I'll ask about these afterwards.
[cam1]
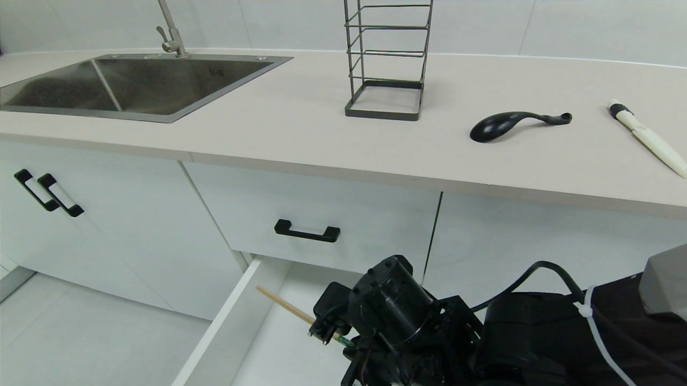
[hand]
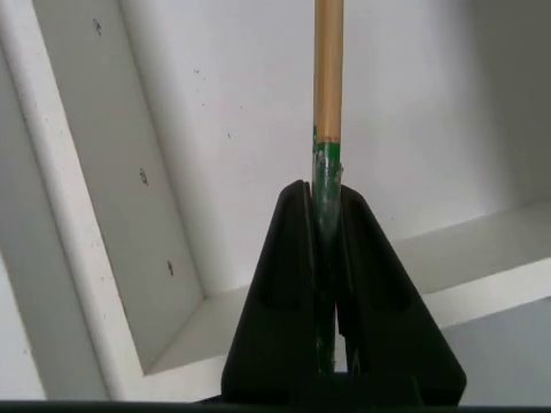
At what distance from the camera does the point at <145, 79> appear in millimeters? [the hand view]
309 mm
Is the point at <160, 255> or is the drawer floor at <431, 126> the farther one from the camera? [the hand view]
the drawer floor at <431, 126>
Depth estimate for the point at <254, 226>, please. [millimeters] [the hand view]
306 mm
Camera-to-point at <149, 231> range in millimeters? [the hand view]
234 mm
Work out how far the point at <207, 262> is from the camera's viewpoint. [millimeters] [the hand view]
307 mm
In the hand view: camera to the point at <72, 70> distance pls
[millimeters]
192 mm
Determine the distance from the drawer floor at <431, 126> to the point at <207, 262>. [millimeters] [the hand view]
212 mm
